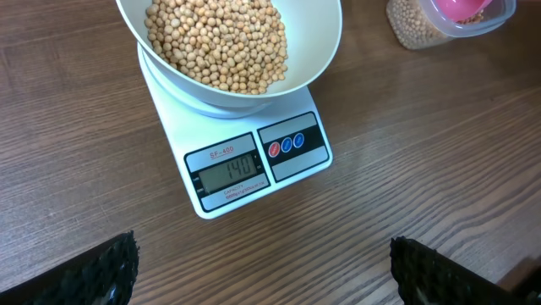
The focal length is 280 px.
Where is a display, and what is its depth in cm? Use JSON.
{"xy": [228, 173], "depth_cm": 25.4}
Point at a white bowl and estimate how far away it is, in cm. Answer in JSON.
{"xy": [310, 16], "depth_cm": 25.1}
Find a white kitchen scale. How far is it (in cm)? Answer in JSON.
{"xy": [247, 151], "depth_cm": 26.2}
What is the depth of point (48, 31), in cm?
24.6
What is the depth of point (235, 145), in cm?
25.8
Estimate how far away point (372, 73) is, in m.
0.36
